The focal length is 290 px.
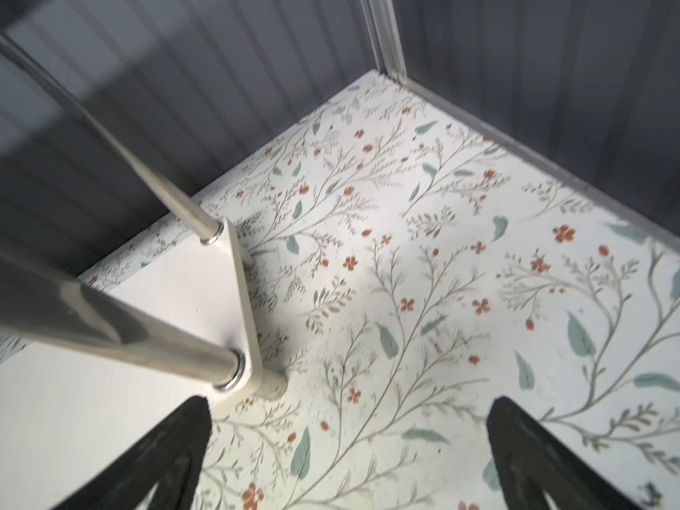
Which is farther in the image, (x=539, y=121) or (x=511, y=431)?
(x=539, y=121)

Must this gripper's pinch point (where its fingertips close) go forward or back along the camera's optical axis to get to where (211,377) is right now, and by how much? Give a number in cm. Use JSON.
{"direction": "forward", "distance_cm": 10.7}

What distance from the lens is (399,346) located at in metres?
0.249

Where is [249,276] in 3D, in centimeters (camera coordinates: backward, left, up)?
(-36.6, 11.4, -2.5)

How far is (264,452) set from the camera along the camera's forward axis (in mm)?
250

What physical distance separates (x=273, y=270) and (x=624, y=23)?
14.55 inches

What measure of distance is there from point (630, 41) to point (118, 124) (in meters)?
0.609

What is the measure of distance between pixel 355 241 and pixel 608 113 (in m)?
0.253

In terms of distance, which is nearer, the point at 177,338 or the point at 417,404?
the point at 177,338

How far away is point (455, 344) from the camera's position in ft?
0.758

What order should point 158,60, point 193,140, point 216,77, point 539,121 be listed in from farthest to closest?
point 193,140 → point 216,77 → point 158,60 → point 539,121

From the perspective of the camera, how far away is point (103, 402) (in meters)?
0.260

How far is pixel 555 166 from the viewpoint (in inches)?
12.72

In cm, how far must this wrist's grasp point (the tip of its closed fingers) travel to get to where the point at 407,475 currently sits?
15.1

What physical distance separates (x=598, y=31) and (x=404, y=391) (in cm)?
30.3

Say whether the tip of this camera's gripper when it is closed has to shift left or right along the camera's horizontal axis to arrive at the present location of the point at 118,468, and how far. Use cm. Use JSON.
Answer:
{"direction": "left", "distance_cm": 5.2}

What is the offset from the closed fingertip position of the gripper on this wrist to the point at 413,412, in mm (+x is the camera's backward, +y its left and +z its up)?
(-124, -55, -65)

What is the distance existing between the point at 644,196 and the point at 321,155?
36.8 centimetres

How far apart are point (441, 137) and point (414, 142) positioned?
0.035 metres

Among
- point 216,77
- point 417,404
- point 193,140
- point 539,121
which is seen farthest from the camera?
point 193,140

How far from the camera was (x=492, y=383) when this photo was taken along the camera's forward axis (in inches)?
8.19

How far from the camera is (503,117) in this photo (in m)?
0.358

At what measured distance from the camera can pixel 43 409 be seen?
0.286 m

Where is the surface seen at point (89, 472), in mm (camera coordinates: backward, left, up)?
(-229, 191, -156)

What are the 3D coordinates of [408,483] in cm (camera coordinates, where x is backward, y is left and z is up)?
(-20.0, -4.8, -14.9)

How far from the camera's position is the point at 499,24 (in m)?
0.286

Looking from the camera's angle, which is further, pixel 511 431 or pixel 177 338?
pixel 177 338
